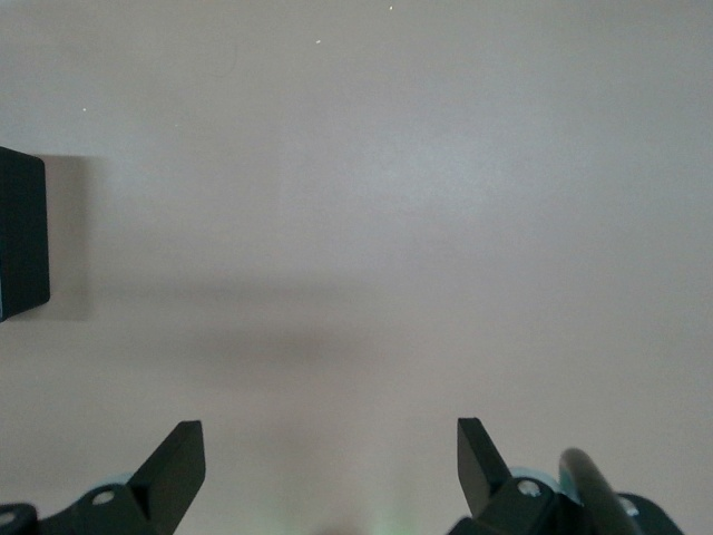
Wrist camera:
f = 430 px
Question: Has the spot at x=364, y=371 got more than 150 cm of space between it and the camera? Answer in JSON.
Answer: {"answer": false}

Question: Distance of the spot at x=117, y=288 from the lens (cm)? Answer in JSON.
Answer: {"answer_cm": 67.3}

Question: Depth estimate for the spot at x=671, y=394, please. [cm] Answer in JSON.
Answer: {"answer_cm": 67.0}

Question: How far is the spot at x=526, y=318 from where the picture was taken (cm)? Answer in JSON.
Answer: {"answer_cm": 66.1}

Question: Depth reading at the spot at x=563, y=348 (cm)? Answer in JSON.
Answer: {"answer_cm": 66.5}

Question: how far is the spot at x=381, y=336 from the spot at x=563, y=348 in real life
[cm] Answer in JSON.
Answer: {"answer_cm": 28.2}

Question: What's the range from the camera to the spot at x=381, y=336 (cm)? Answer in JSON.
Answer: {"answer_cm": 67.1}

